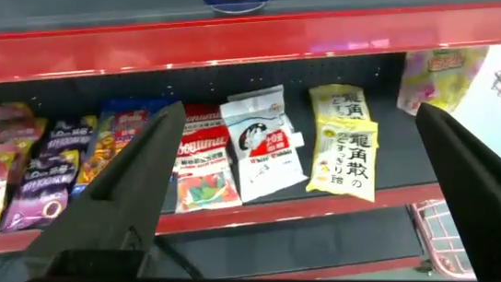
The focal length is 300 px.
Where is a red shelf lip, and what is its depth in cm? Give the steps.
Location: (108, 50)
Opposite edges: (275, 15), (278, 59)
Span in pixels = √((278 − 275)² + (59 − 15)²) = 44 px
Physical span ≈ 3.8 cm
Depth = focal length × physical span / span in pixels = 300 × 3.8 / 44 = 25.9 cm
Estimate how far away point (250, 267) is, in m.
0.891
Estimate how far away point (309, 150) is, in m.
0.658
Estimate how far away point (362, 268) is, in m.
0.907
